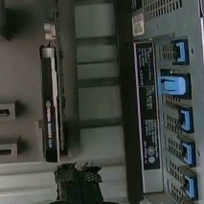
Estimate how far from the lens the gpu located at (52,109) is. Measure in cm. 28.8 centimetres.
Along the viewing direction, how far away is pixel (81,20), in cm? 36.3 centimetres.
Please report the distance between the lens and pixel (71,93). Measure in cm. 36.6 centimetres.
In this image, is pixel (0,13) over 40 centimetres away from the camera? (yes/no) No.
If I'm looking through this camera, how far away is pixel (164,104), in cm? 34.9 centimetres.
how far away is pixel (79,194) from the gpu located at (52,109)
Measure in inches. 6.4 inches.
